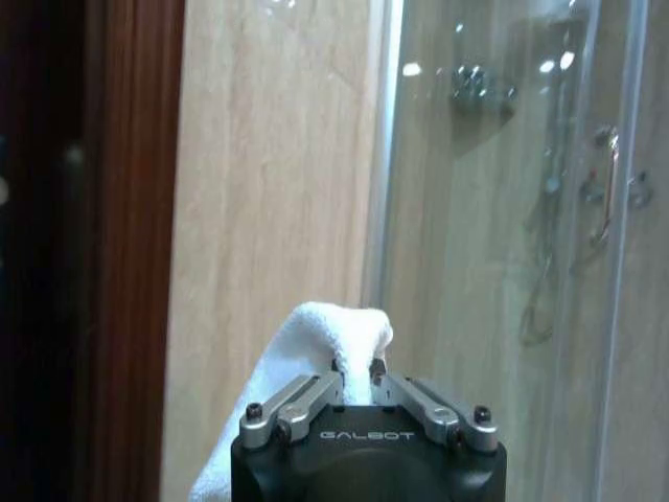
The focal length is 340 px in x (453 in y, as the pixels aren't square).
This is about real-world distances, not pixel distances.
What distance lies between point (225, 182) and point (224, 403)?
0.224 metres

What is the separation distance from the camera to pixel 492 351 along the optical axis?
0.680 m

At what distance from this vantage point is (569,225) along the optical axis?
0.620 m

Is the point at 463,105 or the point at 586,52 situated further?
the point at 463,105

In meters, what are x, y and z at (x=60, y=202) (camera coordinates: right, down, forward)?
(-0.250, -0.036, 0.308)

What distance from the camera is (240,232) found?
1.520ft

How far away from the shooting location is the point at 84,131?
30.0 centimetres

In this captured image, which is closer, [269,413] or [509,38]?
[269,413]

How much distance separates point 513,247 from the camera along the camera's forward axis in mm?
669

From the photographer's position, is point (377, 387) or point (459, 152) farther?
point (459, 152)

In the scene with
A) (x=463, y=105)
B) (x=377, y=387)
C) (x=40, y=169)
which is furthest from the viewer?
(x=463, y=105)

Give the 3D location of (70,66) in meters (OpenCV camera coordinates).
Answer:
(-0.235, -0.124, 0.300)

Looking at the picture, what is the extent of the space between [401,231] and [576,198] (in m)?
0.327

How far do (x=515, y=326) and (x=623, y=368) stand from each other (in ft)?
0.771

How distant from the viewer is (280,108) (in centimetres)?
50.3

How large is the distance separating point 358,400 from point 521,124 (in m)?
0.662

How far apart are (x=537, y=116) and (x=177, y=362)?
0.689 metres

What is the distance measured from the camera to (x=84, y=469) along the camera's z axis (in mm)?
316

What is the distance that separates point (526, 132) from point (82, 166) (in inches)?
27.73

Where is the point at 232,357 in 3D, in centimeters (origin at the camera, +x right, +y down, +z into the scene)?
(-14.6, 10.5, 47.3)

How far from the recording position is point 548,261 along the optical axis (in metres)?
0.636

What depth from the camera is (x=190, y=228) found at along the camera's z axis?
1.300 feet

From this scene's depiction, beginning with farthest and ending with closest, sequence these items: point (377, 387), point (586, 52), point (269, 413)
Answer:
point (586, 52) → point (377, 387) → point (269, 413)
